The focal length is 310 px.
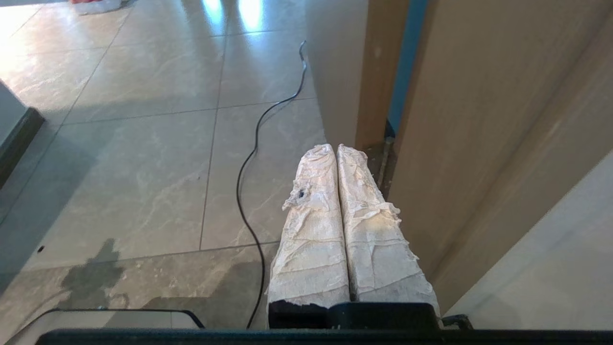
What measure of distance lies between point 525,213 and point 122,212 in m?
0.986

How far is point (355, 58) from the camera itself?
0.518 metres

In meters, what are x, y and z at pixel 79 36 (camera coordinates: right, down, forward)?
(-1.241, -0.742, 1.682)

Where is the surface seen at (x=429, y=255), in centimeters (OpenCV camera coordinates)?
(18.3, 12.4, 45.8)

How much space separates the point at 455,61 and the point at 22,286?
3.528 ft

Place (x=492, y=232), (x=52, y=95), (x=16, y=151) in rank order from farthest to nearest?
(x=52, y=95)
(x=16, y=151)
(x=492, y=232)

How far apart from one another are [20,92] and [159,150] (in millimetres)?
836

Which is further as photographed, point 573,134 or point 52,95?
point 52,95

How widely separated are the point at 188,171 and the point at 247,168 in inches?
7.67

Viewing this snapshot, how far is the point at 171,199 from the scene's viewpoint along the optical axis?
949 millimetres

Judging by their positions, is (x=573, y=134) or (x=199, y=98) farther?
(x=199, y=98)

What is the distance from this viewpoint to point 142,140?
112.2cm

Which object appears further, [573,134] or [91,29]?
[91,29]

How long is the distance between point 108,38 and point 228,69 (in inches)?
30.88

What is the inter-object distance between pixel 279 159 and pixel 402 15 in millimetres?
674

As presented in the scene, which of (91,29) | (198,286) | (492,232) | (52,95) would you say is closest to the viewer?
(492,232)

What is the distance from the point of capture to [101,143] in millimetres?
1118

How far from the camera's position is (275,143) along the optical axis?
1088mm

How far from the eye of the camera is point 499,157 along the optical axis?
28.4cm

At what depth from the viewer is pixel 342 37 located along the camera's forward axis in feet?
1.985

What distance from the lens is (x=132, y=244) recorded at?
85.2cm

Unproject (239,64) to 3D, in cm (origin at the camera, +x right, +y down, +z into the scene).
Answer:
(-31.0, -49.7, 143.3)

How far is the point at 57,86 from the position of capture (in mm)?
1372
